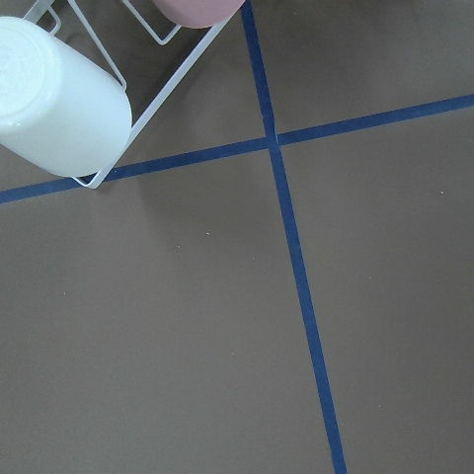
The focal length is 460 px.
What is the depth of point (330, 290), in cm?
37.4
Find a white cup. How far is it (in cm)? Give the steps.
Pixel: (24, 86)
Edges: (7, 146), (71, 47)
Size in pixels = sqrt((71 - 7)^2 + (146 - 47)^2) = 118 px
Real size ≈ 6.1 cm
Depth = focal length * real size / size in pixels = 460 * 6.1 / 118 = 23.8 cm
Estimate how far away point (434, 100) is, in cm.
37.7
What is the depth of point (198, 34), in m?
0.381
